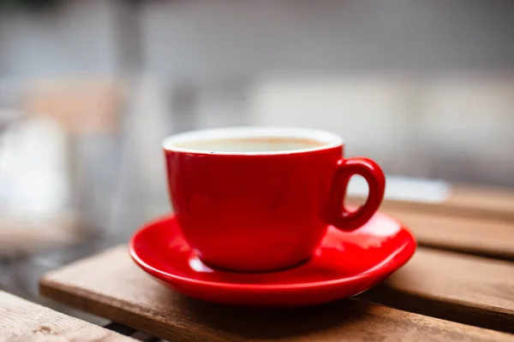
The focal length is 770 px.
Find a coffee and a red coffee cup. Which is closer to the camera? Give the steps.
Coffee: pixel (252, 144), depth ≈ 42.6 cm
Red coffee cup: pixel (264, 193), depth ≈ 36.2 cm
Comparison: 36.2 < 42.6
Closer: red coffee cup
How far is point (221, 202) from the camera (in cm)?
36.5
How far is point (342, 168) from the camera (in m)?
0.377
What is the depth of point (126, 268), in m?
0.414
